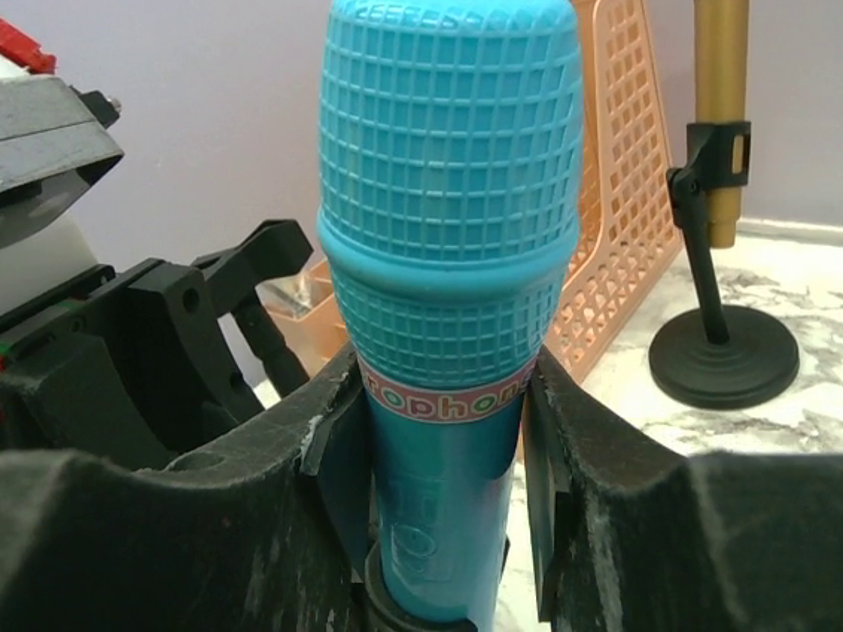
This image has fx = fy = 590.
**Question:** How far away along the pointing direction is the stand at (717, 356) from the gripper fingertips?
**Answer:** 160 mm in the pointing direction.

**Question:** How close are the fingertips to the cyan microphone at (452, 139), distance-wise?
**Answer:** The fingertips are 84 mm from the cyan microphone at (452, 139).

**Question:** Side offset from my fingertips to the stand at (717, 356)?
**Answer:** Estimate: 188 mm right.

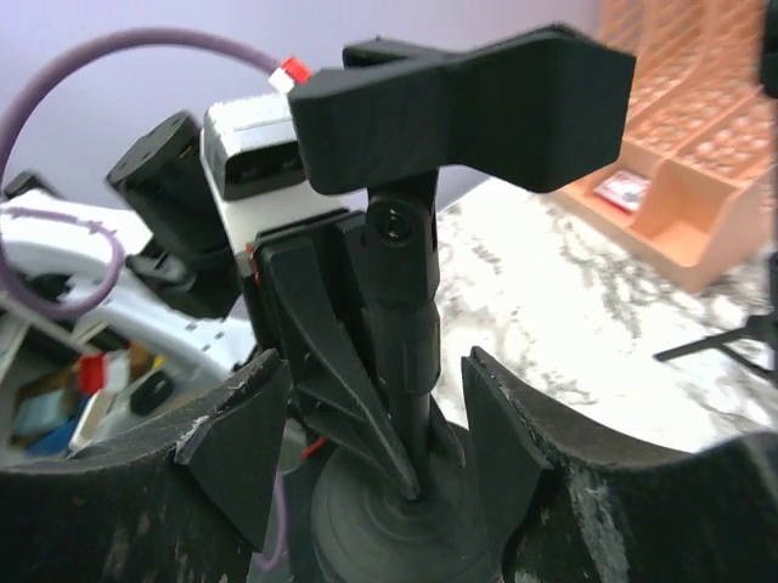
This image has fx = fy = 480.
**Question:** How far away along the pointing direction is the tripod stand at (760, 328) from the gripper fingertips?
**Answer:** 104 mm in the pointing direction.

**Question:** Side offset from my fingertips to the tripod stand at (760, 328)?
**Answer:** Estimate: 253 mm right.

